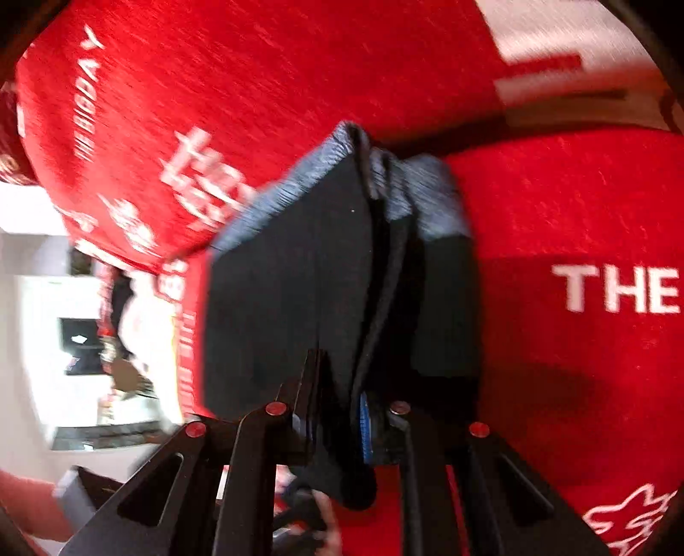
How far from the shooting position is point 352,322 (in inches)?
4.48

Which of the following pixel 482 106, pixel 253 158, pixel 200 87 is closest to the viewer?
pixel 482 106

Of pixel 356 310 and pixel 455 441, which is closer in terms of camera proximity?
pixel 455 441

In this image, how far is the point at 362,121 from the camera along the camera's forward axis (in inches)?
5.53

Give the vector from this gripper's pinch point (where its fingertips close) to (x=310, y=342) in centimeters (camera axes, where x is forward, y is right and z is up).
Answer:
(0.6, -1.4, 1.0)

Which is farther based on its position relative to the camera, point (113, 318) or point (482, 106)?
point (113, 318)

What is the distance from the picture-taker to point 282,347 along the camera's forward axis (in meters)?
0.15

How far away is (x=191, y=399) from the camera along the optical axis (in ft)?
1.50

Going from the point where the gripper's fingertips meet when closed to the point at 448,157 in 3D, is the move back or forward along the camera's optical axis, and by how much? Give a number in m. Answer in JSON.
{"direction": "forward", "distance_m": 0.033}

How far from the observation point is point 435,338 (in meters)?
0.12

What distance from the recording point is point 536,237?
12.1cm

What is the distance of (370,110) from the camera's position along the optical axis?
0.13 meters

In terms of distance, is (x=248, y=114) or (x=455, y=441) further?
(x=248, y=114)

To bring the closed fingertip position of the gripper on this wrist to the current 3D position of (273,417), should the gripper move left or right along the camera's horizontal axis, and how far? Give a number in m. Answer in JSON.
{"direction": "left", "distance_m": 0.020}

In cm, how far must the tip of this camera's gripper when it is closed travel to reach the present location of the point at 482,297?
9.4

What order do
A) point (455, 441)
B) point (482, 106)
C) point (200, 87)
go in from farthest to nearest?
point (200, 87) → point (482, 106) → point (455, 441)

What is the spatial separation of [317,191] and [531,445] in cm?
20.0

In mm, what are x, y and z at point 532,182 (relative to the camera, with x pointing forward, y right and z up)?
(122, 125, 69)

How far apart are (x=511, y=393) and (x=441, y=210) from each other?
11.2 centimetres

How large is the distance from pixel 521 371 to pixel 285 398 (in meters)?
0.13

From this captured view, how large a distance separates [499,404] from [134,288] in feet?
4.46

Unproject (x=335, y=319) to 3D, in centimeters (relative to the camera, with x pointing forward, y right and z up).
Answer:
(12.3, 0.0, -1.3)

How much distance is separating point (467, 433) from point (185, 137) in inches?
11.40

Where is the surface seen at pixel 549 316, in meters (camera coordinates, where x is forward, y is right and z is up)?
(0.111, 0.119, -0.014)

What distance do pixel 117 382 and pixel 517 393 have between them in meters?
3.70

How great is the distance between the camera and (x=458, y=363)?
0.361ft

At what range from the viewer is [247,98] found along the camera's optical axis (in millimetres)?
140
